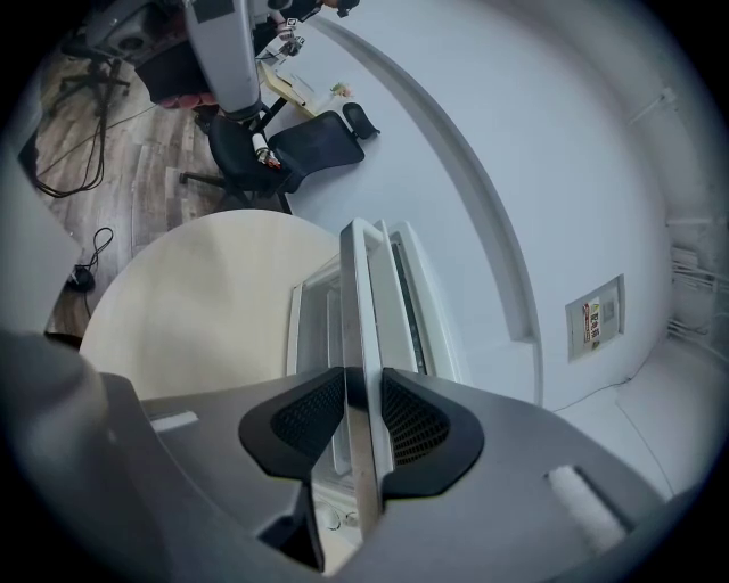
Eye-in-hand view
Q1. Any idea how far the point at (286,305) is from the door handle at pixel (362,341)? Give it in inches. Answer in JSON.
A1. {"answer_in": 10.7}

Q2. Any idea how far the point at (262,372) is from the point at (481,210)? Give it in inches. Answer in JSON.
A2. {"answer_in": 48.0}

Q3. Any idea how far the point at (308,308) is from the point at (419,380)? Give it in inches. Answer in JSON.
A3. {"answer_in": 10.4}

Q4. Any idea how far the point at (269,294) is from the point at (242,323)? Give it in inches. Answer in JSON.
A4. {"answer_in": 3.2}

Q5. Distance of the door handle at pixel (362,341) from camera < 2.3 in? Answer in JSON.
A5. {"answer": false}

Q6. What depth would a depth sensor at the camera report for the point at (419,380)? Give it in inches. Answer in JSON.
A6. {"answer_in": 3.4}

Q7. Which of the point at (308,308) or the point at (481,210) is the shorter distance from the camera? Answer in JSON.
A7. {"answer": "point at (308,308)"}

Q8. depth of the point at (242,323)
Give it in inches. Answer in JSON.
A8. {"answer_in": 9.6}

